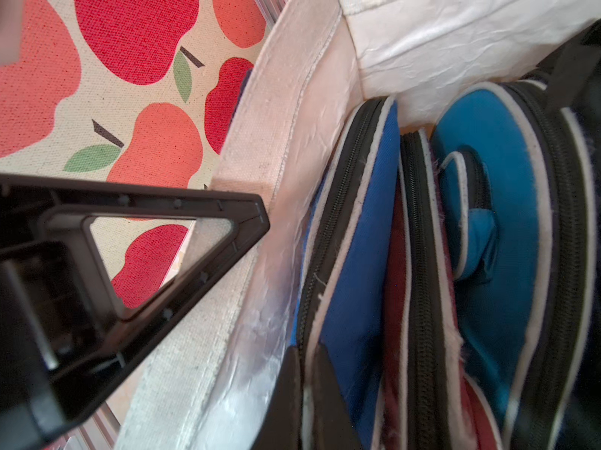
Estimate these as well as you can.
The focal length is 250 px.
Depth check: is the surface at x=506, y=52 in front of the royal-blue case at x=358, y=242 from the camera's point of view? no
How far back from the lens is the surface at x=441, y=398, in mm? around 95 mm
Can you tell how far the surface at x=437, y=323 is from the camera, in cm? around 10.8 cm
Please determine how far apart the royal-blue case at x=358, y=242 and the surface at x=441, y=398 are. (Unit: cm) around 6.2 cm
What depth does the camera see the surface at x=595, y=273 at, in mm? around 96 mm
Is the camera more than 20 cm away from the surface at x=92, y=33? yes
